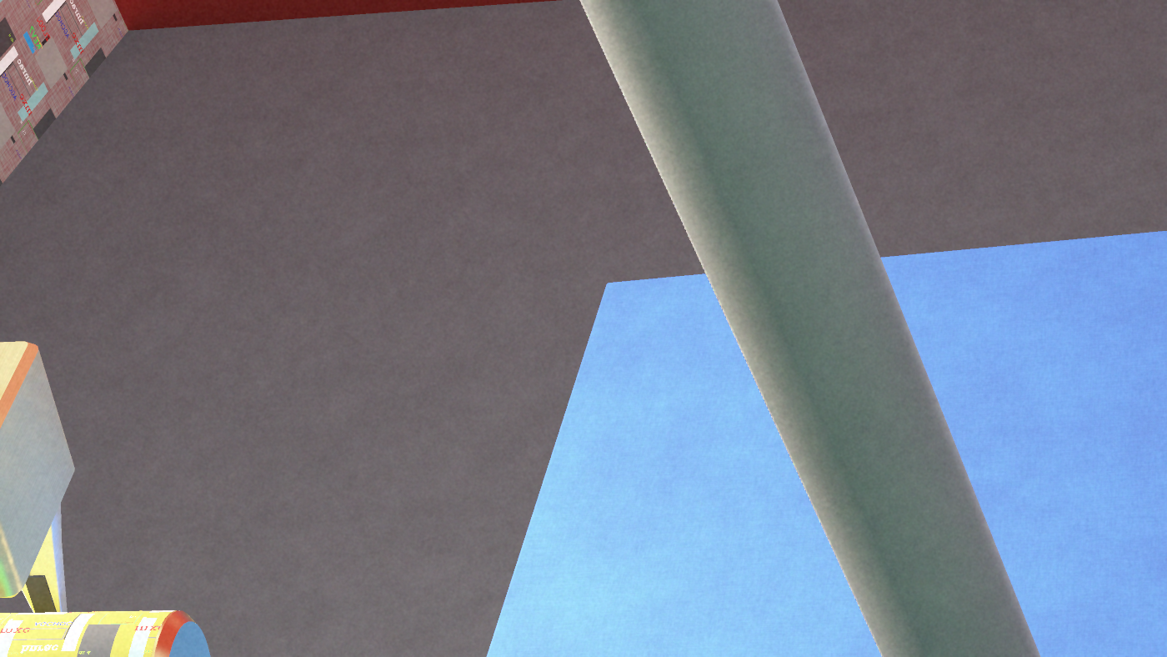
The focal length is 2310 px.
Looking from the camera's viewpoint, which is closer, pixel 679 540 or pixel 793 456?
pixel 793 456

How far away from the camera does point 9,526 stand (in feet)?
2.489

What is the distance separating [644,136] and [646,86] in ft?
0.084

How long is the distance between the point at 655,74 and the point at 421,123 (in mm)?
2729

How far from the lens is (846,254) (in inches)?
27.56

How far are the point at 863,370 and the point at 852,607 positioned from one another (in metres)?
0.496

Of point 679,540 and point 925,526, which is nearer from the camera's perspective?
point 925,526

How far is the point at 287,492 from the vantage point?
2771mm

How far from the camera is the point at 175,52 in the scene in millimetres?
3762

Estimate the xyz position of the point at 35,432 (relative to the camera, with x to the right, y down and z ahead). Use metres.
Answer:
(-0.186, 0.035, 0.783)

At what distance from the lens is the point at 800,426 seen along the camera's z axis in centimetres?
73.5

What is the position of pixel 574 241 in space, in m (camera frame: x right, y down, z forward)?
(-0.011, -0.114, 3.015)

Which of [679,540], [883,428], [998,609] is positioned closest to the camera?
[883,428]

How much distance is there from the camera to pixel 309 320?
3.045 m

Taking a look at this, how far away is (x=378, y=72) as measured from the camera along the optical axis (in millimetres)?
3519

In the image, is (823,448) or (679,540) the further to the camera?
(679,540)

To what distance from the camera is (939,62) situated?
3102 millimetres

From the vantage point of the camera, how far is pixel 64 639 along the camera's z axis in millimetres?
822

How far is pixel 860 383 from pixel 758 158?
9.2cm

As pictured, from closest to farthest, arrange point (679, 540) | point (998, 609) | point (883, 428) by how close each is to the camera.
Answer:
1. point (883, 428)
2. point (998, 609)
3. point (679, 540)

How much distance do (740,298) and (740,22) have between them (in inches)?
3.76

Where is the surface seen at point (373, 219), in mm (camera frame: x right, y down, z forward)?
(-290, -151, 3195)

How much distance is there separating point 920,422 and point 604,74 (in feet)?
8.574
